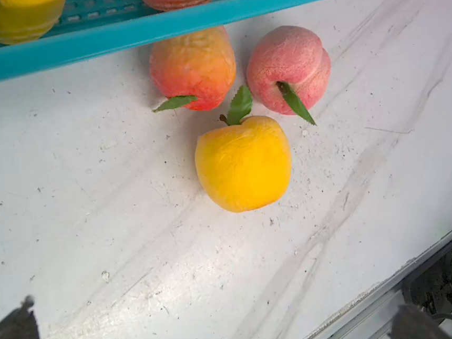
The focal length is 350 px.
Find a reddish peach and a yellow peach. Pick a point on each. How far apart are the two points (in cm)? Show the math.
Reddish peach: at (193, 68), depth ≈ 24.8 cm
Yellow peach: at (243, 162), depth ≈ 25.4 cm
Offset across the image ≈ 7.2 cm
Depth offset = 25.4 - 24.8 = 0.6 cm
Distance = √(offset across the image² + depth offset²) = √(7.2² + 0.6²) = 7.2 cm
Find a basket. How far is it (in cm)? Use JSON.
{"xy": [67, 49], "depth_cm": 17.0}
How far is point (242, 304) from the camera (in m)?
0.320
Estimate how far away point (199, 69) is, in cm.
24.9
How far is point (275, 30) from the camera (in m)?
0.310
